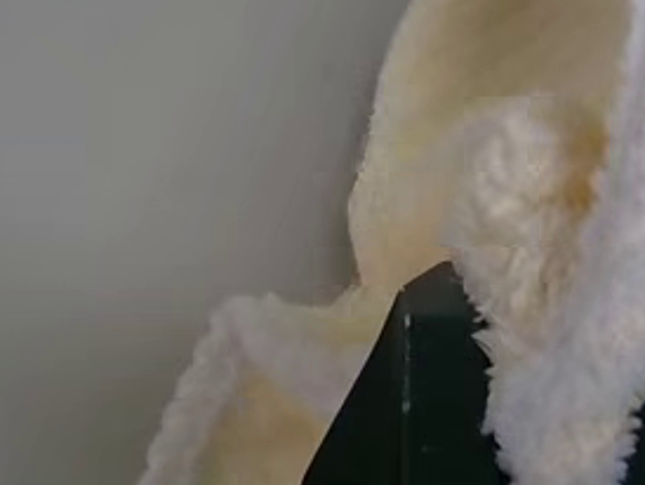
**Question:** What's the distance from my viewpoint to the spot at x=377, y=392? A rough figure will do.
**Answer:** Roughly 7 centimeters.

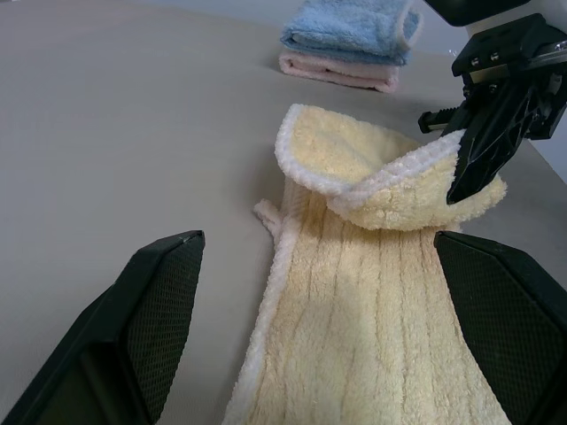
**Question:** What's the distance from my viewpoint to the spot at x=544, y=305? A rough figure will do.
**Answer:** Roughly 6 centimeters.

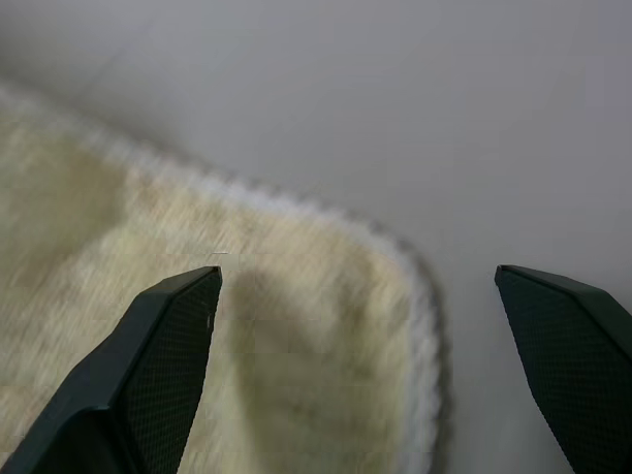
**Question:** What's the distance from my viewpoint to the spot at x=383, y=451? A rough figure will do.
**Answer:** Roughly 9 centimeters.

